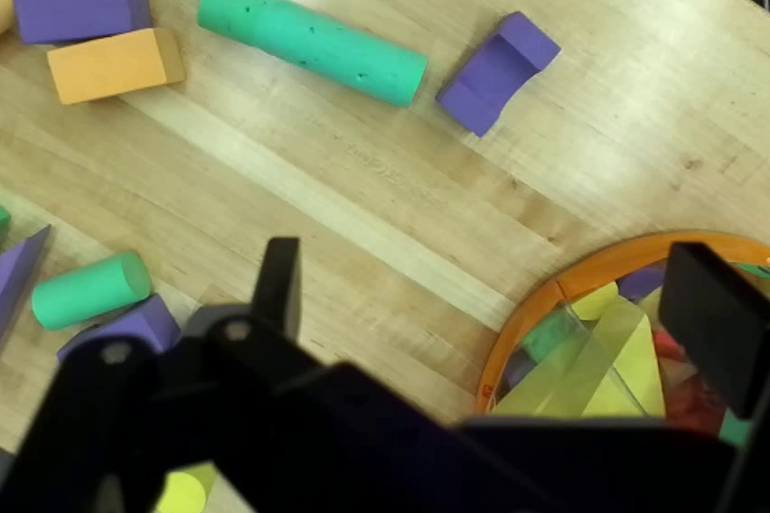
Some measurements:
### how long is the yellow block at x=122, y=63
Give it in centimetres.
8.6 cm.

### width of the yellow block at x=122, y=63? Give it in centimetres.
3.8 cm.

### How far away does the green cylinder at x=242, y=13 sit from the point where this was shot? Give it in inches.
17.4 in.

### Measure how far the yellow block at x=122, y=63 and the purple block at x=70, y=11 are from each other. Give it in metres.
0.048 m.

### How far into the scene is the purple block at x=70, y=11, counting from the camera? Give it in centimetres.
44.3 cm.

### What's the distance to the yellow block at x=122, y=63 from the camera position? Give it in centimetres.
44.8 cm.

